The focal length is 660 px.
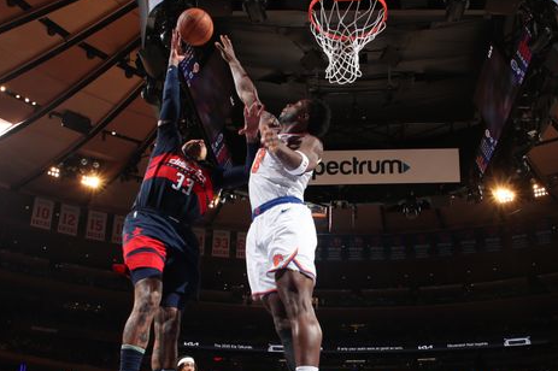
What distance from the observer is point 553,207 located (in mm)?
27761

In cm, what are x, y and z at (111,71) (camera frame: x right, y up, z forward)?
(-388, 264, 1607)

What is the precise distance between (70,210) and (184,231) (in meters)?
24.8

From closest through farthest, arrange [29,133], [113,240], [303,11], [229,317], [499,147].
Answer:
[303,11] → [499,147] → [29,133] → [113,240] → [229,317]

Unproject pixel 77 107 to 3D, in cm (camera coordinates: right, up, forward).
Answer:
(-529, 203, 1822)

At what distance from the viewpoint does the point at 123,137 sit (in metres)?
20.1

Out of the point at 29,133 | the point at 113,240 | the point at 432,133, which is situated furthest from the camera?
the point at 113,240

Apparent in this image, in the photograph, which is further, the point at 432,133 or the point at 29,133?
the point at 29,133

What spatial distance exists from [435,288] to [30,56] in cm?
2619

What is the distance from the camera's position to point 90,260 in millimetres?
34168

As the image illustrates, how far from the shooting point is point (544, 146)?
20485 mm

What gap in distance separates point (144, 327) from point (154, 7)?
4.71 meters

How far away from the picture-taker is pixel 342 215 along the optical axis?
29.8 metres

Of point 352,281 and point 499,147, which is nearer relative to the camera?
point 499,147

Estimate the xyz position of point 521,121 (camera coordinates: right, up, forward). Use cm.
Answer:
(389, 104, 1039)

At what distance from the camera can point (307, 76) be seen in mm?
11770

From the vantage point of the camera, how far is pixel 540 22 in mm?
8548

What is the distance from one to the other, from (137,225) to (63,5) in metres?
8.93

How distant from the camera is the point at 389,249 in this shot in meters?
33.1

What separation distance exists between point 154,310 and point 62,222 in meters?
25.1

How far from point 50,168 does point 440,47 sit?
15.2 meters

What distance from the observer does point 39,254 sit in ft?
110
